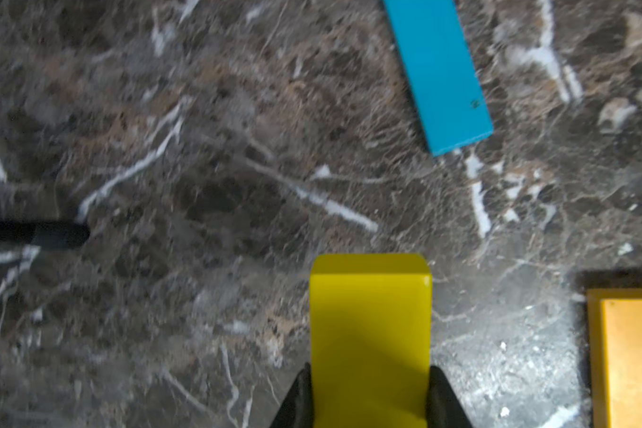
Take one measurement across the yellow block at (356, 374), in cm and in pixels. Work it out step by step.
Real size ≈ 2.9 cm
Edge pixels: (311, 374), (428, 374)
Size in the image = 428 - 311 = 117 px
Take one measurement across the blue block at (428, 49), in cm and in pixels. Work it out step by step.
Real size ≈ 2.9 cm
Edge pixels: (401, 58), (464, 38)
Size in the image = sqrt((464 - 401)^2 + (58 - 38)^2) = 66 px
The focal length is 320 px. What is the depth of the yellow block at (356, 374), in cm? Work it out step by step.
Depth = focal length * real size / size in the image = 320 * 2.9 / 117 = 7.9 cm
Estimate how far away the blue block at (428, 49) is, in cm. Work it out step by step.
Depth = focal length * real size / size in the image = 320 * 2.9 / 66 = 14.1 cm
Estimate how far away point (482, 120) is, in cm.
14.5
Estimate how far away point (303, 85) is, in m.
0.18
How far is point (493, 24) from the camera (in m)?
0.16
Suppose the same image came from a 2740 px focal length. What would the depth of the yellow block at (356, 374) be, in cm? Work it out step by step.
Depth = focal length * real size / size in the image = 2740 * 2.9 / 117 = 67.9 cm
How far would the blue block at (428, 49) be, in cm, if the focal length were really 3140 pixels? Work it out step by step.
Depth = focal length * real size / size in the image = 3140 * 2.9 / 66 = 138.0 cm
